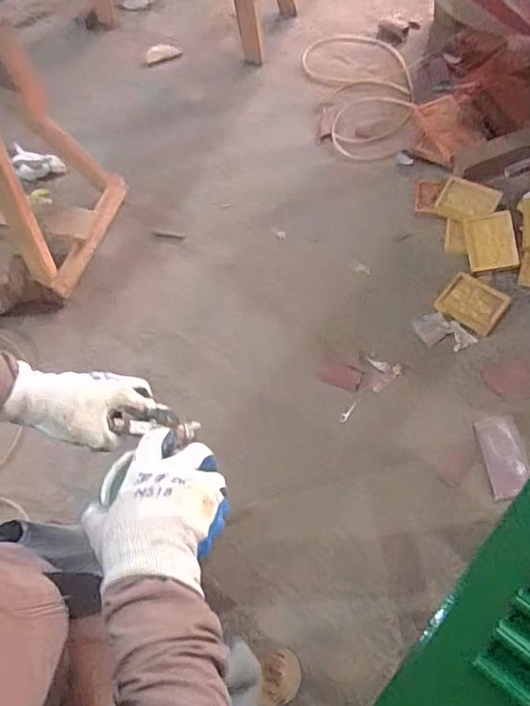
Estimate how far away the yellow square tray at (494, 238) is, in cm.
160.0
